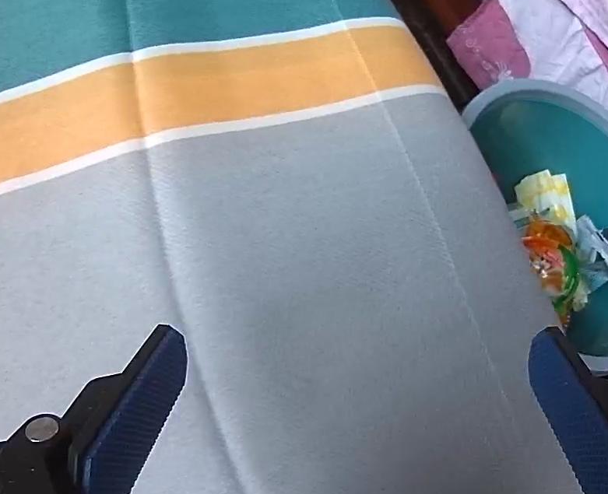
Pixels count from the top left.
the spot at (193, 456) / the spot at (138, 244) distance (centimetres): 8.5
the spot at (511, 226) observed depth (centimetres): 22.0
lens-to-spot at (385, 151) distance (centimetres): 21.9
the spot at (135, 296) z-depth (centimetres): 17.8
